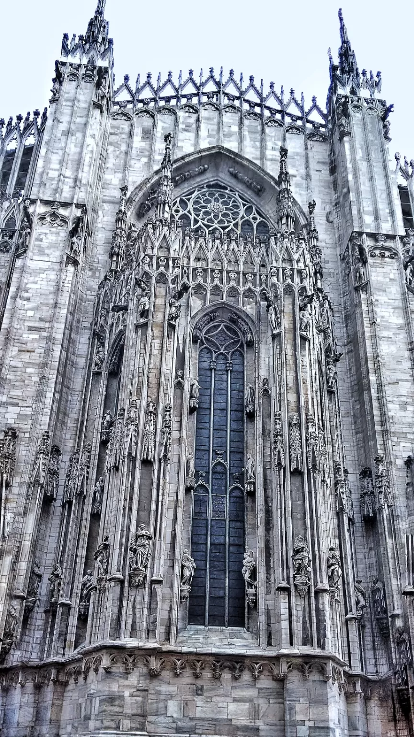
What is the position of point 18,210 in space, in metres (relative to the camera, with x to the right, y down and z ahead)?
(-6.33, -5.30, 23.91)

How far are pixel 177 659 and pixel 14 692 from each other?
149 inches

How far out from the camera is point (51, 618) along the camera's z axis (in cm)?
1645

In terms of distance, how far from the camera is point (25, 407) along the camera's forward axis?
1875 cm

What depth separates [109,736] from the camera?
13578mm

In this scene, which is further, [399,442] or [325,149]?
[325,149]

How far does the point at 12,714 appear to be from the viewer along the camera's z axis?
1535 centimetres

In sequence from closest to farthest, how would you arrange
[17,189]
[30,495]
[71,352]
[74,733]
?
[74,733]
[30,495]
[71,352]
[17,189]

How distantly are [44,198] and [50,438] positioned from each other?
337 inches

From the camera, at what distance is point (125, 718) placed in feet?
45.3

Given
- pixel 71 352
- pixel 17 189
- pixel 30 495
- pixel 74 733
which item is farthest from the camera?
pixel 17 189

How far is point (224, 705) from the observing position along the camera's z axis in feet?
48.2

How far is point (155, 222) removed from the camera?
20500 millimetres

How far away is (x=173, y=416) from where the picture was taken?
17797 millimetres

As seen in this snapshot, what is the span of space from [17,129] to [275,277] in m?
12.8

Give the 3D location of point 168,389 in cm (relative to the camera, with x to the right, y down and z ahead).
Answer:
(-95, 53, 1761)

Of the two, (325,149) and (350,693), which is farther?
(325,149)

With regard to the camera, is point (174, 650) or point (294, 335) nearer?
point (174, 650)

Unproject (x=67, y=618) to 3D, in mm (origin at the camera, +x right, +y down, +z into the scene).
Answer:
(-3201, 5727, 16266)

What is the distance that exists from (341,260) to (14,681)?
52.6ft

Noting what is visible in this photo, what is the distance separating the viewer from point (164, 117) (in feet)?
91.1

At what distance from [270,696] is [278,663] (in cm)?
66

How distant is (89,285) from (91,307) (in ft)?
3.11
